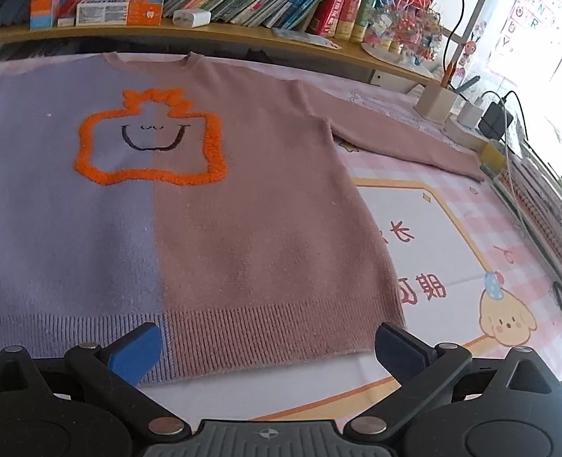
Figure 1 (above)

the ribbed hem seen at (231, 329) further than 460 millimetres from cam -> nope
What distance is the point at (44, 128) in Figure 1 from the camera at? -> 269 millimetres
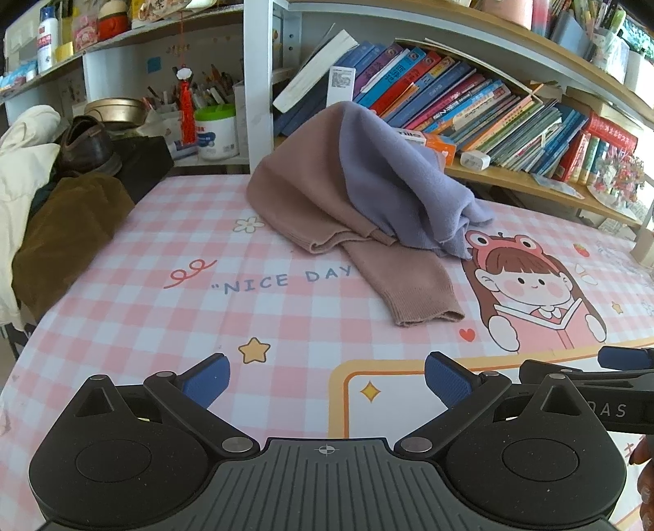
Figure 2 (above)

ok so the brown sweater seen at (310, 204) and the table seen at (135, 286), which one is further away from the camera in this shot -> the brown sweater
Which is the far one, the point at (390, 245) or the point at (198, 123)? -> the point at (198, 123)
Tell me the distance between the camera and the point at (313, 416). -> 201 millimetres
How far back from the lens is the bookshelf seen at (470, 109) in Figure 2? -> 458 millimetres
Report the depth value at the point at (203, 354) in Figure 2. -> 232 millimetres
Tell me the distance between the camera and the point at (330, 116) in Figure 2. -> 315 millimetres
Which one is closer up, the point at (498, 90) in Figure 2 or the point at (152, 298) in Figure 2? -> the point at (152, 298) in Figure 2
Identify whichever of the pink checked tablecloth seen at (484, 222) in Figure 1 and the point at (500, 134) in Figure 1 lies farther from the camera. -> the point at (500, 134) in Figure 1
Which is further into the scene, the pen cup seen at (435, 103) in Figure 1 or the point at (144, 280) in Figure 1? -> the pen cup seen at (435, 103) in Figure 1
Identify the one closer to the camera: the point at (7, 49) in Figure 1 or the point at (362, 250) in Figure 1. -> the point at (362, 250) in Figure 1
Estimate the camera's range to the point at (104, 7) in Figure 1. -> 413 millimetres
